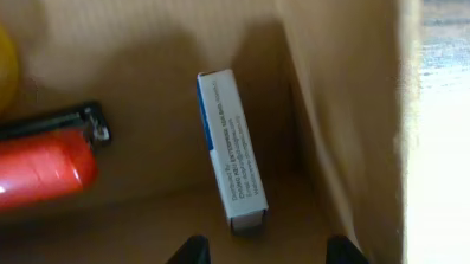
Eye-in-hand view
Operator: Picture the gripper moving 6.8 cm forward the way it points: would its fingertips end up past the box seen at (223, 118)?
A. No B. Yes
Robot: B. Yes
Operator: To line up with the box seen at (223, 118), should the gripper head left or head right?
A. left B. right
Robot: A. left
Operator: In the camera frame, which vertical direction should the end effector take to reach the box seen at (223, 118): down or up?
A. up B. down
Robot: A. up
